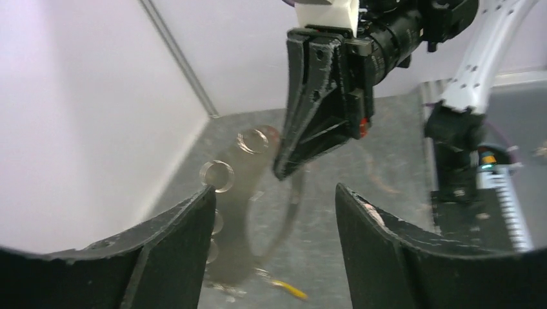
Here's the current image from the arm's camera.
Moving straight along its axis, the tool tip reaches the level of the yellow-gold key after 4 cm.
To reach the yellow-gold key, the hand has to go right.
